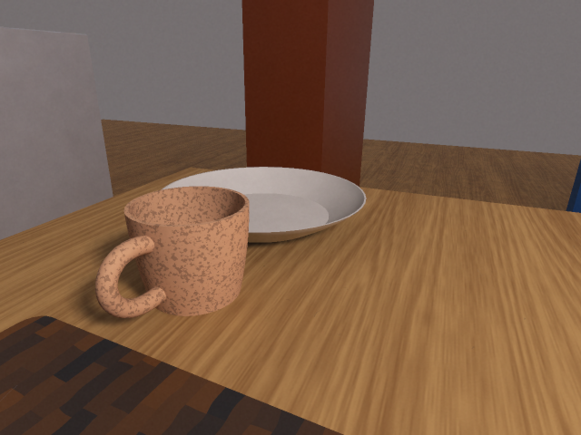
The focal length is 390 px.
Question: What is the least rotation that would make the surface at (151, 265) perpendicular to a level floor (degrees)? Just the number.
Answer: 6

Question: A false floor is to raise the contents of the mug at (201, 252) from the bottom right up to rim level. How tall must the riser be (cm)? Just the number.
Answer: 5.6

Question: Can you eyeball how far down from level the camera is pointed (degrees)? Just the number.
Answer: 21

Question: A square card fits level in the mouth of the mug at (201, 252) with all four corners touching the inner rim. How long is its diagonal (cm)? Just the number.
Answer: 6.7

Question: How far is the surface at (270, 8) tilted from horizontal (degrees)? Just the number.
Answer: 90

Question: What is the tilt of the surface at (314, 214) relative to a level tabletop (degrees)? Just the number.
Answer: 0

